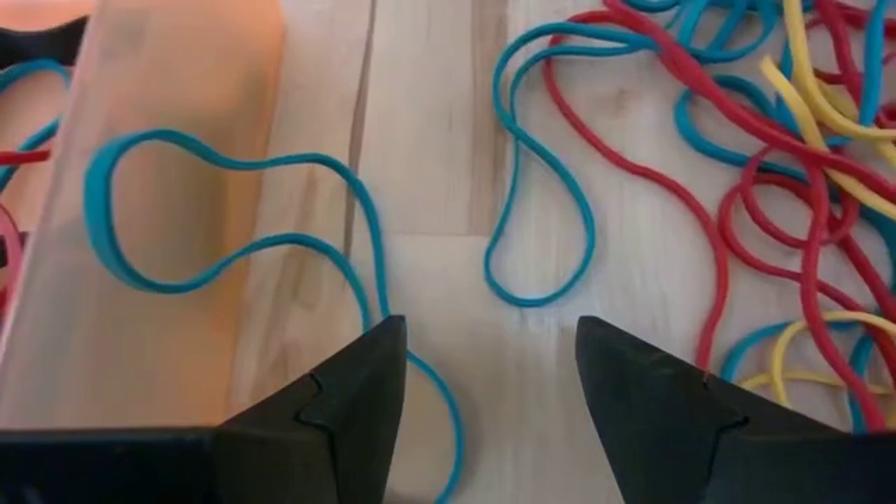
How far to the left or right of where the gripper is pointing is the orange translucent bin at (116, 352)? It's 7.4 cm left.
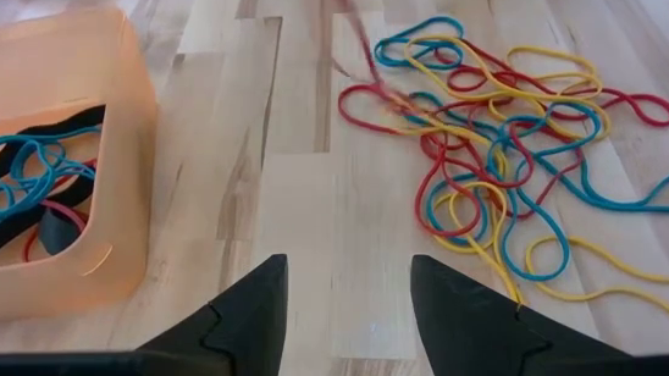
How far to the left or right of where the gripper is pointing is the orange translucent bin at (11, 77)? It's 22.7 cm left.
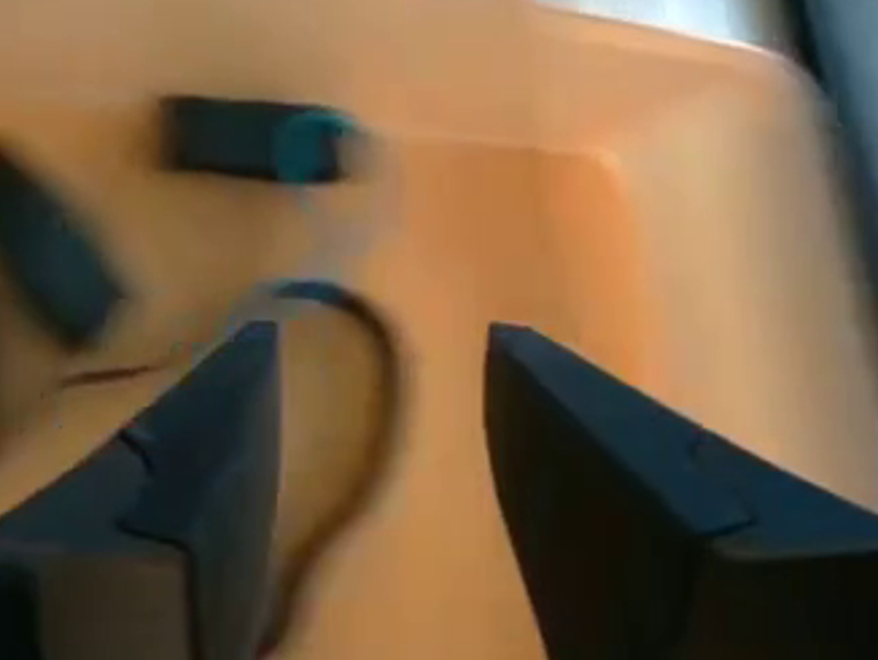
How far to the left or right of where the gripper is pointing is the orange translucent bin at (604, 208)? It's 8.6 cm right.
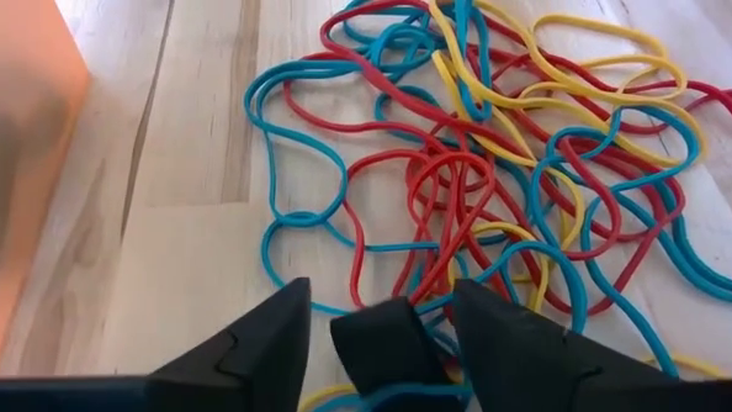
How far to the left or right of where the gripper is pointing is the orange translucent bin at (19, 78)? It's 12.1 cm left.
